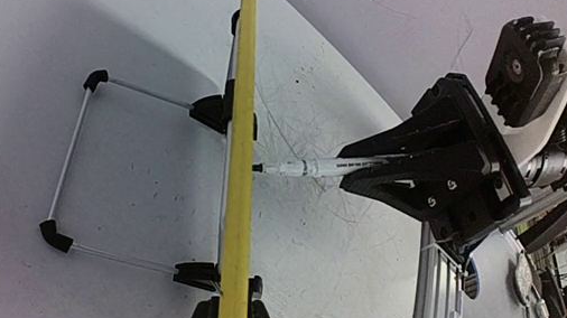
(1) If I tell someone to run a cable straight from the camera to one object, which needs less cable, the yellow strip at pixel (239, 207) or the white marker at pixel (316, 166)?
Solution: The yellow strip.
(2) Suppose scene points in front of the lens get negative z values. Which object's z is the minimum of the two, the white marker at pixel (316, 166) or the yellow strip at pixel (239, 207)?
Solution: The white marker.
